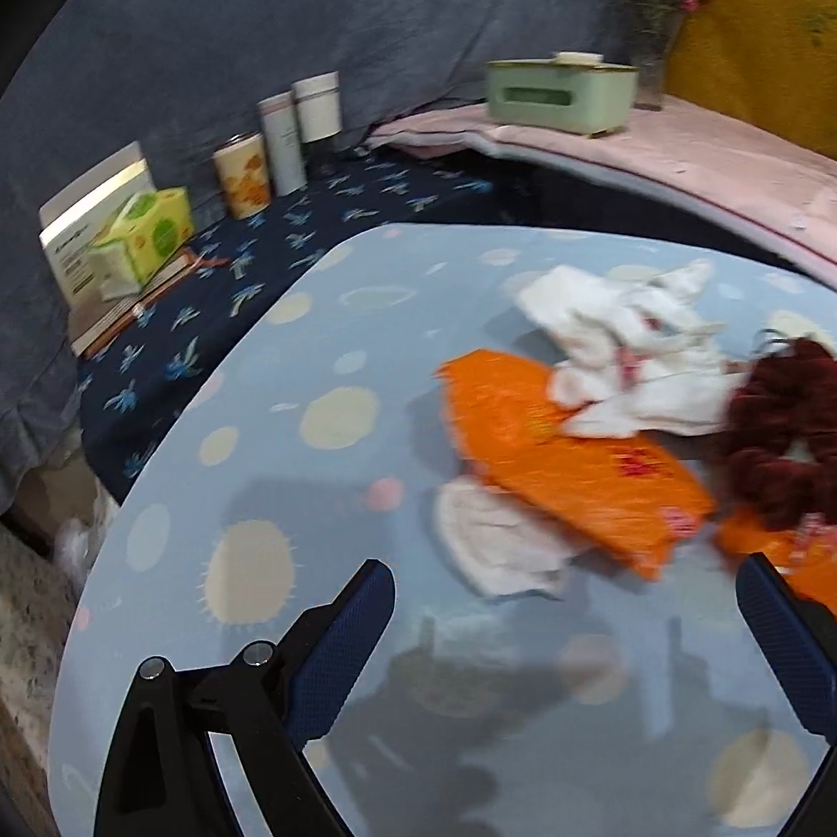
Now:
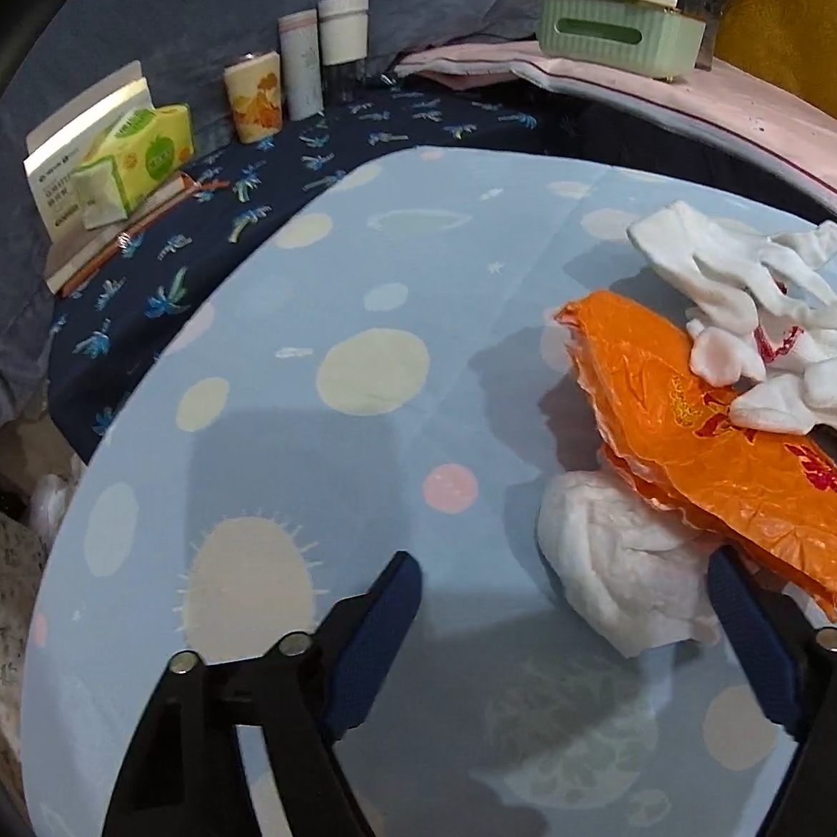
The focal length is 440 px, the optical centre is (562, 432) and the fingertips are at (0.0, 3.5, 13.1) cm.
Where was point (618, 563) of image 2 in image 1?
[476, 534]
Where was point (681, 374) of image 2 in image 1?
[539, 403]
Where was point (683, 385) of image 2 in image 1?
[541, 411]
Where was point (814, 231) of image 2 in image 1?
[685, 268]
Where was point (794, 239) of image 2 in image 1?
[663, 280]
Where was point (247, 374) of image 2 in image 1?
[250, 424]
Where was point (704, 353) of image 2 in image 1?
[559, 386]
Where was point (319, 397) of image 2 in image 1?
[302, 437]
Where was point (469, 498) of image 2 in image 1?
[396, 500]
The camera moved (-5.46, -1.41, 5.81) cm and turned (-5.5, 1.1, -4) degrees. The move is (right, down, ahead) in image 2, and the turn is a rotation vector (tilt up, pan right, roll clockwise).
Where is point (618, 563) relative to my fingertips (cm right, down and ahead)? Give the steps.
Same point in image 1: (476, 534)
Lens distortion: small
With the camera's turn undone = (476, 534) rotated by (5.5, -1.1, 4) degrees = (463, 484)
Parallax in x = 463 - 618 = -155 px
Pixels from centre = 463 - 562 = -99 px
Depth = (focal length * move right - pixels from centre * move ahead) / parallax = (440 * (-5.46) - (-99) * 5.81) / (-155) = (-2402.4 - (-575.19)) / (-155) = -1827.21 / (-155) = 11.8 cm
Right of the camera ~ 1.6 cm
Down from the camera ~ 3.6 cm
From the fingertips = (right, down, depth) - fingertips = (1.6, 3.6, 11.8) - (0.0, 3.5, 13.1) = (1.6, 0.1, -1.3) cm
Between the fingers? yes
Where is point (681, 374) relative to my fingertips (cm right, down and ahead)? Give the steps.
Same point in image 1: (539, 403)
Lens distortion: small
With the camera's turn undone = (539, 403) rotated by (5.5, -1.1, 4) degrees = (534, 358)
Parallax in x = 534 - 681 = -147 px
Pixels from centre = 534 - 562 = -28 px
Depth = (focal length * move right - pixels from centre * move ahead) / parallax = (440 * (-5.46) - (-28) * 5.81) / (-147) = (-2402.4 - (-162.68)) / (-147) = -2239.72 / (-147) = 15.2 cm
Right of the camera ~ 4.3 cm
Down from the camera ~ -2.1 cm
From the fingertips = (right, down, depth) - fingertips = (4.3, -2.1, 15.2) - (0.0, 3.5, 13.1) = (4.3, -5.6, 2.1) cm
Between the fingers? no
